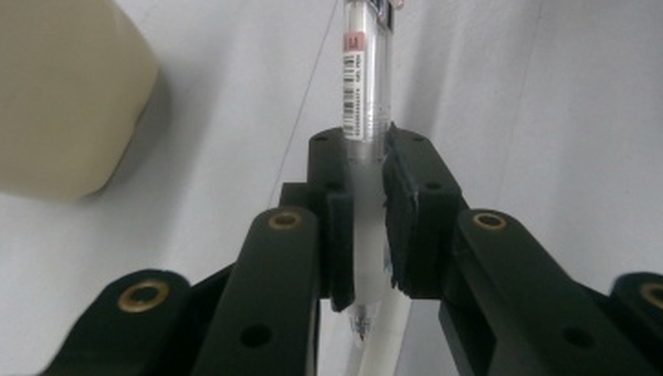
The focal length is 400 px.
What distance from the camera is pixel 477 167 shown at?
16.9 centimetres

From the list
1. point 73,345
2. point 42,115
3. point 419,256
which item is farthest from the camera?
point 42,115

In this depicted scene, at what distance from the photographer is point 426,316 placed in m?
0.16

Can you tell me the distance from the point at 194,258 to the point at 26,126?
7.5 cm

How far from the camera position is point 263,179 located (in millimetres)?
173

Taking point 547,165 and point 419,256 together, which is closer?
point 419,256

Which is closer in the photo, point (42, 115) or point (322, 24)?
point (42, 115)

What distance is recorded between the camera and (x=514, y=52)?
7.05 inches

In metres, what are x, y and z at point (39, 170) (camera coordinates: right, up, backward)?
(-0.098, 0.006, -0.134)

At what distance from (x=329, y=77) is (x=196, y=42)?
66mm

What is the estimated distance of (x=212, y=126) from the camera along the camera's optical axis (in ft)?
0.59

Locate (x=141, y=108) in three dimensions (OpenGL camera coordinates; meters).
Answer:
(-0.083, 0.035, -0.175)

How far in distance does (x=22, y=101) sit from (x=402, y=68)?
14.1 cm

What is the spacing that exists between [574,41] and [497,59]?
36mm

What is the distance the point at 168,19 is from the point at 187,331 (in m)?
0.18

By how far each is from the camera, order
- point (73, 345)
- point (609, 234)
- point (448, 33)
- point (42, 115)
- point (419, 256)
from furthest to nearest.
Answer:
point (448, 33), point (609, 234), point (42, 115), point (419, 256), point (73, 345)

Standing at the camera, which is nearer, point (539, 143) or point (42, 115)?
point (42, 115)

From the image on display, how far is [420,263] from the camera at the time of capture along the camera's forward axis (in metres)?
0.08

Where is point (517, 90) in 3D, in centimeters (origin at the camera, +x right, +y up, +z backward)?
(8.3, 4.3, -17.5)

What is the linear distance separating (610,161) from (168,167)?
0.627ft

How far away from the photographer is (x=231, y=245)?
0.550 feet

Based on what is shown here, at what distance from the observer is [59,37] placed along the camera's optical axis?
124mm

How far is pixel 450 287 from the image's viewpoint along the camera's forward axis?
0.260ft
